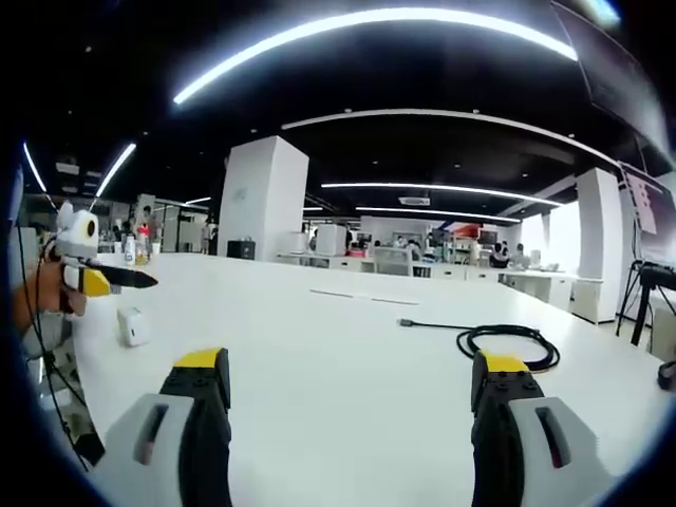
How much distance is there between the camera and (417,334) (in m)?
0.322

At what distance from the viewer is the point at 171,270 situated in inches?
27.13

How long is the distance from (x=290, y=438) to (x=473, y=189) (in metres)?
5.483

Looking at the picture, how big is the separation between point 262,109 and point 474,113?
2.786 metres

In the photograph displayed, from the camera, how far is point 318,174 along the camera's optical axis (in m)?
4.822

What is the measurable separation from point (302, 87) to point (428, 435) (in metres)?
2.951

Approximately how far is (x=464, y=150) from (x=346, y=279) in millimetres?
3531

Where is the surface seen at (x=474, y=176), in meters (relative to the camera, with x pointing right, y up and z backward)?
(2.669, 1.726, -4.017)

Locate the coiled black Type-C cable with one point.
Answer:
[506, 344]

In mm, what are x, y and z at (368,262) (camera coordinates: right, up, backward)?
(205, -59, -2553)

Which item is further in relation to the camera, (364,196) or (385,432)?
(364,196)

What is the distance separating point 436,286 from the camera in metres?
0.804

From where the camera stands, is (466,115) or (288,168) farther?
(288,168)

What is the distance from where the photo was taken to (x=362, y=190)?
515.4 cm

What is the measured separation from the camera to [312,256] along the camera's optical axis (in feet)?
8.842

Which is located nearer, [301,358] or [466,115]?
[301,358]

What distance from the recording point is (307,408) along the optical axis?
0.144 metres

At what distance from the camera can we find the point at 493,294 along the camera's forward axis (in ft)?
2.121
